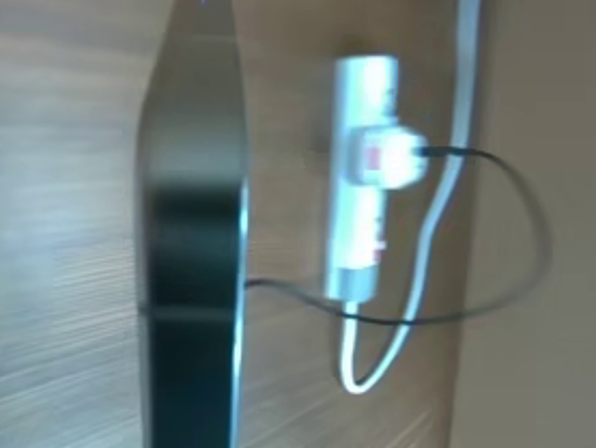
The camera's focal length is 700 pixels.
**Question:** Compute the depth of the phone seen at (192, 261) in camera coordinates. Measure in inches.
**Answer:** 2.2

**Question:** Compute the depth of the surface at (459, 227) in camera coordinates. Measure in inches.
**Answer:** 36.5

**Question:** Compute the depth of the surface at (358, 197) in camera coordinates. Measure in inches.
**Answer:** 23.5

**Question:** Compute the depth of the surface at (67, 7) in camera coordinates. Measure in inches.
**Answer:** 13.1

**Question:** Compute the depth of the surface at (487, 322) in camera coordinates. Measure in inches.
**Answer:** 38.7

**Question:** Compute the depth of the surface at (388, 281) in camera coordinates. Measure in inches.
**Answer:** 28.9

